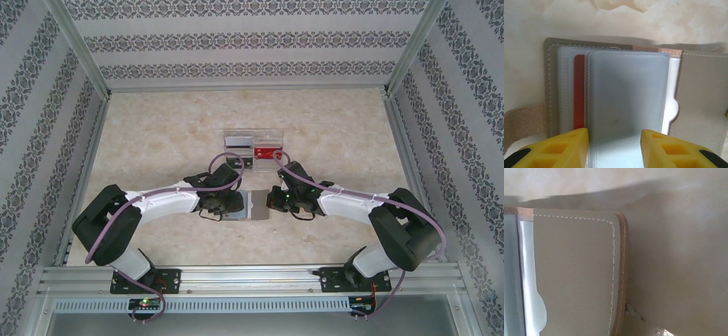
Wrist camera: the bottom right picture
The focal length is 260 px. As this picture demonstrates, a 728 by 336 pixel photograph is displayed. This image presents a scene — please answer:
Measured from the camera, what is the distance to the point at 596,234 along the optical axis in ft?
0.31

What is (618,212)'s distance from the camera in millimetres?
98

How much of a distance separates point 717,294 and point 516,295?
9.4 cm

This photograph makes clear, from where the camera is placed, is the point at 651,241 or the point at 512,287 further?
the point at 512,287

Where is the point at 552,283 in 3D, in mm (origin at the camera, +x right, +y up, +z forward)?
(-28, -14, 114)

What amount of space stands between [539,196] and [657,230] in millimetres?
66

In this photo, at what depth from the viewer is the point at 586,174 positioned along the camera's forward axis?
0.369ft

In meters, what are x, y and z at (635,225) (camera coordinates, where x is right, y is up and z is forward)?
(0.008, 0.010, 0.103)

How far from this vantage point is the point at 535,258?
0.12 meters

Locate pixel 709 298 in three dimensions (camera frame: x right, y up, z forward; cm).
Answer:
(3.3, -1.6, 9.2)

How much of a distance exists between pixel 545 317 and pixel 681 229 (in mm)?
74

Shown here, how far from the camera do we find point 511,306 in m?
0.13

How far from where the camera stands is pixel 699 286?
9.3cm

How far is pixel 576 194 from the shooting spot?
117 mm

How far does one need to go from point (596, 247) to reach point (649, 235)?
2.1cm

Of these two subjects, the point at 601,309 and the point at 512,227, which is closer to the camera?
the point at 601,309

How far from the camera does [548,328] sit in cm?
12.0

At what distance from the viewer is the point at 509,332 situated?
0.427 ft

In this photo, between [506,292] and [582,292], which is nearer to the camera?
[582,292]
